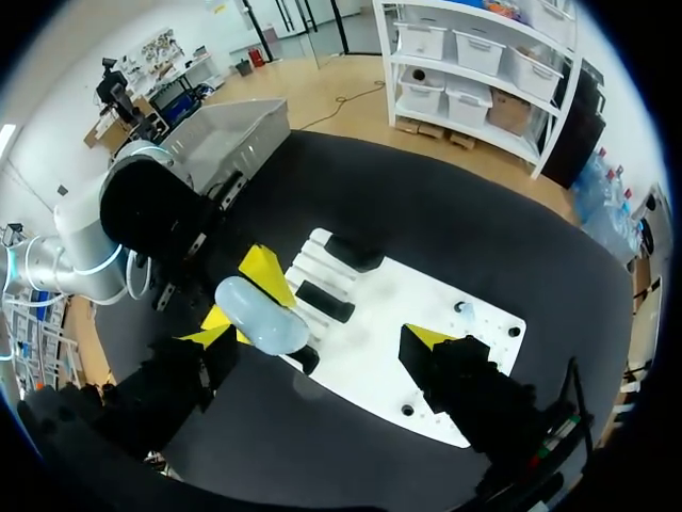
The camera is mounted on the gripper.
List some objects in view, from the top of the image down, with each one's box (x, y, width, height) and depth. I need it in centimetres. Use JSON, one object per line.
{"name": "white storage bin", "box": [399, 66, 46, 48], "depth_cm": 106.0}
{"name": "white storage bin", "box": [445, 76, 47, 52], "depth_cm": 93.9}
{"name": "cardboard box", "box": [395, 117, 25, 17], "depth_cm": 138.4}
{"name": "cardboard box", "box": [418, 123, 27, 16], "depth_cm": 130.6}
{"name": "cardboard box", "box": [450, 131, 25, 18], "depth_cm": 119.2}
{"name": "white plastic board", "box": [286, 229, 239, 219], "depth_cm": 20.8}

